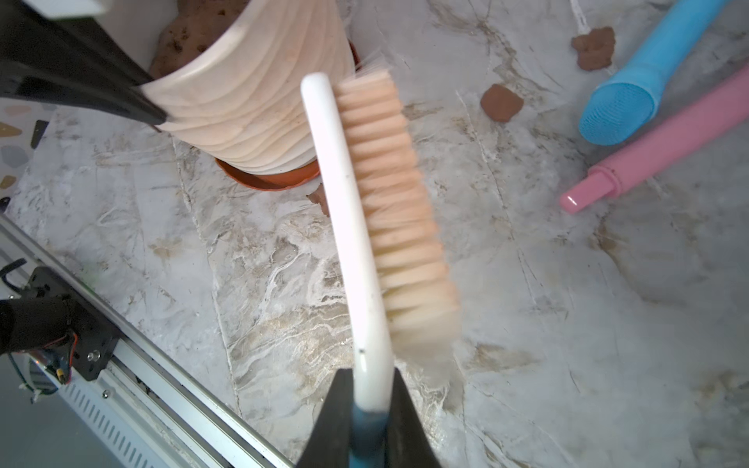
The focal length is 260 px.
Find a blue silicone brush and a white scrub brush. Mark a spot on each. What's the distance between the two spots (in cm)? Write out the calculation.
Blue silicone brush: at (632, 93), depth ≈ 21.4 cm
White scrub brush: at (357, 226), depth ≈ 6.8 cm
Offset across the image ≈ 24.3 cm
Depth offset = 21.4 − 6.8 = 14.6 cm
Total distance = √(offset across the image² + depth offset²) = √(24.3² + 14.6²) = 28.3 cm
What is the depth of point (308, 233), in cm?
31.5
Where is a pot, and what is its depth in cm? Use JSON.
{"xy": [259, 113], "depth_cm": 20.2}
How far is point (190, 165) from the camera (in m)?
0.375
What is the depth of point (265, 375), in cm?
30.2
